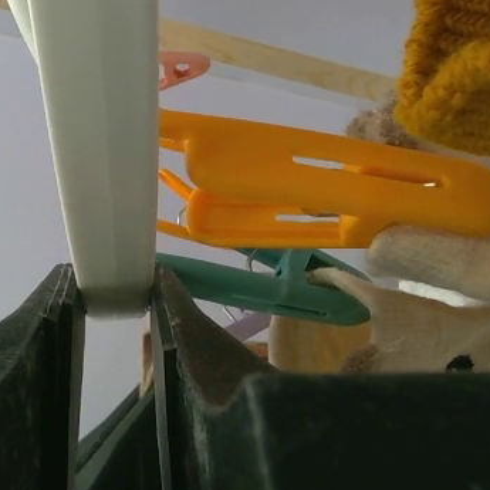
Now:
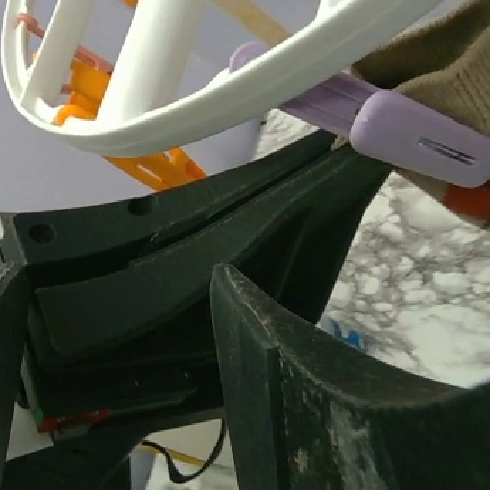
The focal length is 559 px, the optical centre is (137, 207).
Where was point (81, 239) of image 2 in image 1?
moved
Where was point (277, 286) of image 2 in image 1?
moved
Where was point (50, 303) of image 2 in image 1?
moved
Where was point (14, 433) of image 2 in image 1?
moved
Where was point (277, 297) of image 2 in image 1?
moved
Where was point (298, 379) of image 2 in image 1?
on the gripper
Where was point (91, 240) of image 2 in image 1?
moved
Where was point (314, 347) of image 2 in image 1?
on the gripper
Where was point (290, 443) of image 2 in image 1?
on the gripper
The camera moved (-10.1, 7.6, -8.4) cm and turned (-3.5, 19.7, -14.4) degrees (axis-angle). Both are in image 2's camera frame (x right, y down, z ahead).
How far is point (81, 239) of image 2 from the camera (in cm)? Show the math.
Same point in image 1: it moved, so can't triangulate
Depth: about 16.3 cm
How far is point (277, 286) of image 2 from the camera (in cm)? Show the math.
Same point in image 1: it moved, so can't triangulate
Depth: about 17.6 cm
